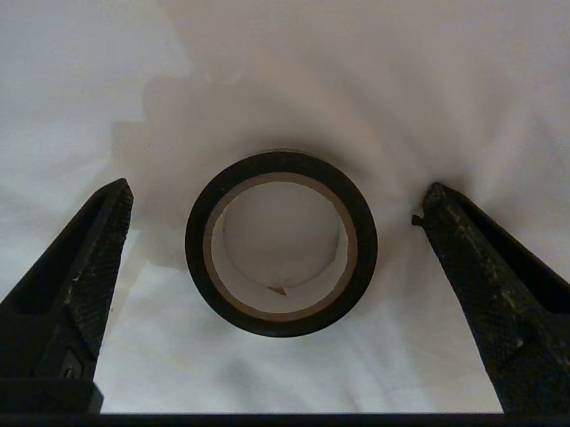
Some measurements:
Q: Please give distance of pixel column 496, row 235 from the black tape roll at pixel column 282, row 242.
a. 14.7 cm b. 9.2 cm c. 23.5 cm d. 5.8 cm
A: d. 5.8 cm
Q: Which has the larger depth value, pixel column 496, row 235 or the black tape roll at pixel column 282, row 242?
a. the black tape roll at pixel column 282, row 242 b. pixel column 496, row 235
A: a. the black tape roll at pixel column 282, row 242
Q: What's the z-distance of pixel column 525, row 202 from the camera?
a. 74.4 cm b. 39.3 cm c. 20.8 cm d. 11.0 cm
A: d. 11.0 cm
Q: Quick one: depth of pixel column 493, row 225?
a. 9.6 cm b. 5.2 cm c. 17.7 cm d. 32.6 cm
A: a. 9.6 cm
